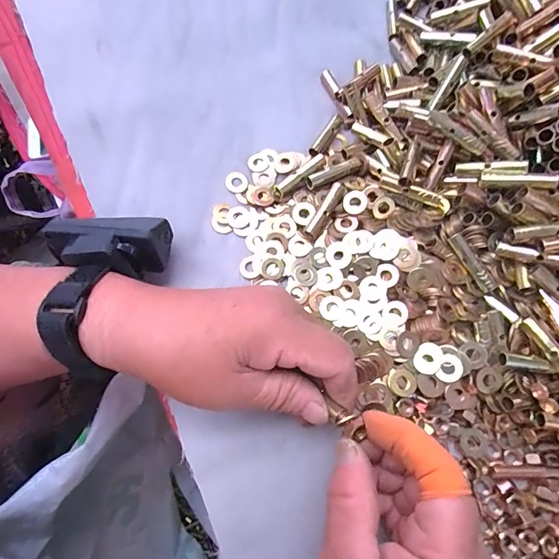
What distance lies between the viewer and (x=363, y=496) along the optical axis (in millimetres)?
178

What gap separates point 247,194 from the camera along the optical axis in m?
0.29

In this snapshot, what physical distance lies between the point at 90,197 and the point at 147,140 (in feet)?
0.19

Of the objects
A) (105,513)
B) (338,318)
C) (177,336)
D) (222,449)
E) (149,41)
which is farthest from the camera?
(105,513)

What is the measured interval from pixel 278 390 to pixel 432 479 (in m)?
0.08

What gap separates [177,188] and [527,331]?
251 mm

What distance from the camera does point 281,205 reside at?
28.6 centimetres

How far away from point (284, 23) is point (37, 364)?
0.32m

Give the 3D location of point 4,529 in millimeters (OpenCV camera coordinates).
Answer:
(-211, 192, 298)

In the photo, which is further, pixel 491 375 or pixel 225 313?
pixel 491 375

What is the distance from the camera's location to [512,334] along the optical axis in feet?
0.81

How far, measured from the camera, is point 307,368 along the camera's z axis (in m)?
0.19

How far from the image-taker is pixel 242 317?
0.628ft

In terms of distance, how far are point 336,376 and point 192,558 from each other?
1.859 feet

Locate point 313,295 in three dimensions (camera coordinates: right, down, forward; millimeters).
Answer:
(23, 11, 265)

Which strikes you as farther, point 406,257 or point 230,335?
point 406,257

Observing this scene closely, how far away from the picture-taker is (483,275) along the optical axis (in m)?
0.26

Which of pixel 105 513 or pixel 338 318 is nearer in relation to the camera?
pixel 338 318

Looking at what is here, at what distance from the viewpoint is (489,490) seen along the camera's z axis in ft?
0.77

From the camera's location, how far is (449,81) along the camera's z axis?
28.5 cm

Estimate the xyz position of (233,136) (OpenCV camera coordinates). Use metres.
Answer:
(-0.035, -0.109, 0.297)

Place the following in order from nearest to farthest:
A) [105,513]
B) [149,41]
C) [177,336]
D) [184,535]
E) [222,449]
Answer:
[177,336]
[222,449]
[149,41]
[105,513]
[184,535]

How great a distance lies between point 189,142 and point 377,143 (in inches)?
5.56
